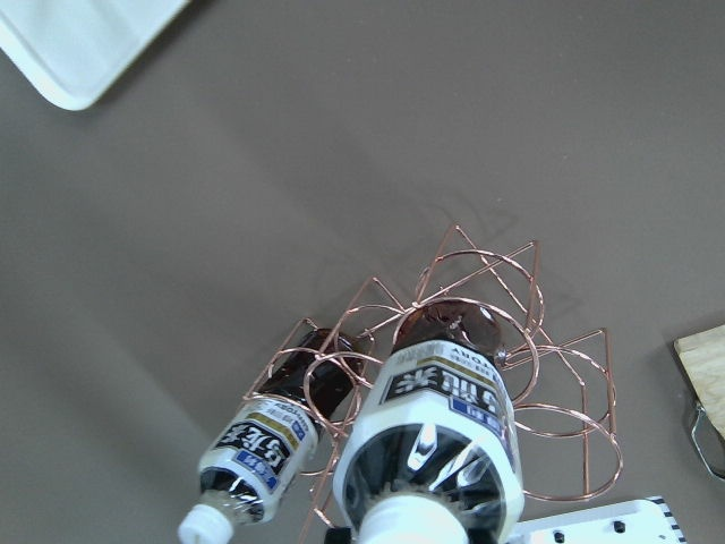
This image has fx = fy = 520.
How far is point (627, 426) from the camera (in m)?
0.45
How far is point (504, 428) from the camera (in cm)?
18.2
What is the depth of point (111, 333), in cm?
53.3
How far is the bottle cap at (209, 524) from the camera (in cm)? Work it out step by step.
Actual size ~ 2.8 cm
Edges: (180, 524), (230, 524)
Size in the image = 230 - 180 = 50 px
Depth = focal length * actual size / size in the image = 520 * 2.8 / 50 = 29.1 cm
